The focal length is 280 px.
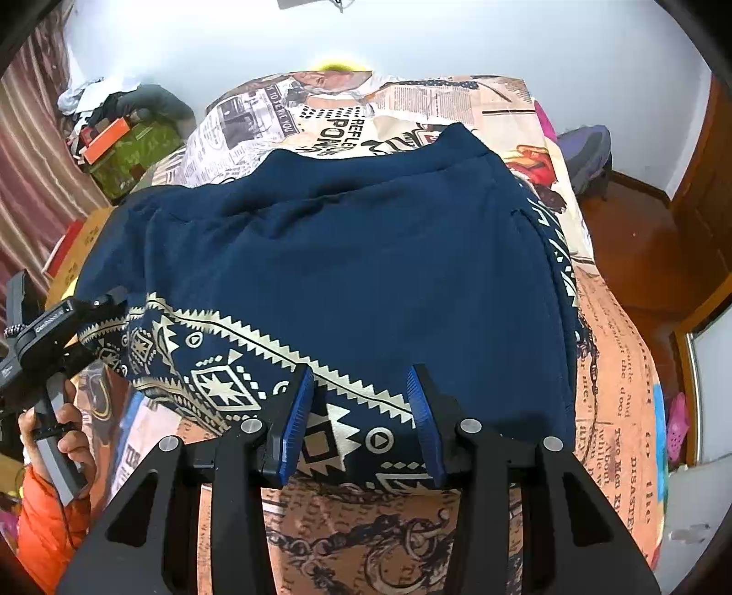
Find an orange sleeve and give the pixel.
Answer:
[41,526]

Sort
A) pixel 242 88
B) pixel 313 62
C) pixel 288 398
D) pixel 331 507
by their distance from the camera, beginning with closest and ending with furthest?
pixel 288 398 → pixel 331 507 → pixel 242 88 → pixel 313 62

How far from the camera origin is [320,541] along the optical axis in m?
0.098

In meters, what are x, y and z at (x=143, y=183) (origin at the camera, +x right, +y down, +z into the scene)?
(-0.833, -0.468, 0.793)

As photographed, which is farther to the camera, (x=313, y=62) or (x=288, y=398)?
(x=313, y=62)

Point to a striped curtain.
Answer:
(32,151)

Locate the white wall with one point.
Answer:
[457,41]

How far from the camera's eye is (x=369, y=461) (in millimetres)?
102

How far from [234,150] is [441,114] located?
1.245 ft

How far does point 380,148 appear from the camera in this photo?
1.212 feet

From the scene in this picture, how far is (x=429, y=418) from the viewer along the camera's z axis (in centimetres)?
8.0

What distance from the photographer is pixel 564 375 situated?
0.097 meters

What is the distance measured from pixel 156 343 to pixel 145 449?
0.382ft

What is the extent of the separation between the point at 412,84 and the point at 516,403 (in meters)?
0.564

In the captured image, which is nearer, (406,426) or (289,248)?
(406,426)

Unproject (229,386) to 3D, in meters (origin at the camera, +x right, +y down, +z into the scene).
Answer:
(-0.061, 0.040, 0.121)

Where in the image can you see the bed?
(613, 375)

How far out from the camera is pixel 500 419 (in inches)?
3.82

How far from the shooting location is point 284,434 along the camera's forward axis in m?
0.072

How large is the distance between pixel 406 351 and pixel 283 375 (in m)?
0.054

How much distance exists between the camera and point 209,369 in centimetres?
12.5
